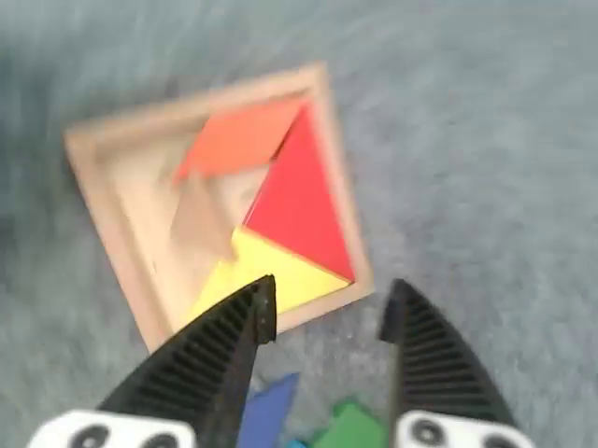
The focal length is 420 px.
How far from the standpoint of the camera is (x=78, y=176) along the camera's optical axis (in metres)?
0.207

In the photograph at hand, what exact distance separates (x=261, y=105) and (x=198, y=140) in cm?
3.6

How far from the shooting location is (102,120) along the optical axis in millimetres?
214

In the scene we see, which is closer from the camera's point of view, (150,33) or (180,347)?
(180,347)

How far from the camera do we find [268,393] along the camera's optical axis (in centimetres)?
23.9

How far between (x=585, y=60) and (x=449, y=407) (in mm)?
293

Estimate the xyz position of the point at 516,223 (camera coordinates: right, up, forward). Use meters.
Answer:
(0.145, -0.003, 0.279)

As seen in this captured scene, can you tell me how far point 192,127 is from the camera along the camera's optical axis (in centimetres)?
21.3

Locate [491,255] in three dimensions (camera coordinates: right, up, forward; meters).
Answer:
(0.128, -0.023, 0.276)

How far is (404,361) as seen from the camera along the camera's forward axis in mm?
94

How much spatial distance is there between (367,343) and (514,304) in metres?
0.109

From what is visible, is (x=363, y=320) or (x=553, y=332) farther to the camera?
(x=553, y=332)

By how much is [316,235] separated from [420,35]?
129 millimetres

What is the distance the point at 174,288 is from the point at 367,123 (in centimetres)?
13.7

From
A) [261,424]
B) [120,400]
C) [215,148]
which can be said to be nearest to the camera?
[120,400]

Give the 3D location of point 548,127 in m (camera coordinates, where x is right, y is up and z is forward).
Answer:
(0.165, 0.060, 0.277)

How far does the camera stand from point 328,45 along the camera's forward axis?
228 millimetres

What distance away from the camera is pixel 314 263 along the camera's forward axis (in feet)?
0.745

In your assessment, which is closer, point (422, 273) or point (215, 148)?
point (215, 148)

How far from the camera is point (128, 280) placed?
0.209 meters

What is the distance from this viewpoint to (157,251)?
0.215 metres

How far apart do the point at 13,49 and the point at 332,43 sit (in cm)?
15.6

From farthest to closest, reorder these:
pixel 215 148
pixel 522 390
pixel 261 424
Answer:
pixel 522 390 → pixel 261 424 → pixel 215 148
